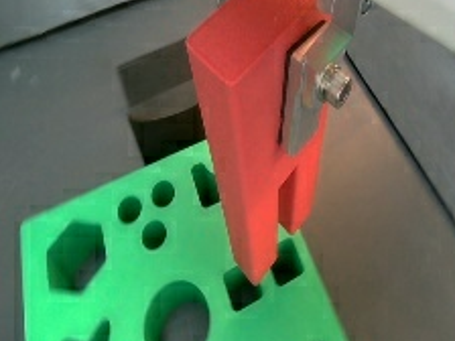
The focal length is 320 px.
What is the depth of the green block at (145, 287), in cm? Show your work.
True size ≈ 24.4 cm
Edge pixels: (25, 287), (321, 287)
Size in the image = 321 − 25 = 296 px
Depth = focal length × true size / size in the image = 320 × 24.4 / 296 = 26.4 cm
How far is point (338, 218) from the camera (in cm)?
34.0
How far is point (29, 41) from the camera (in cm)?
44.5
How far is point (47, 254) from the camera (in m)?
0.271
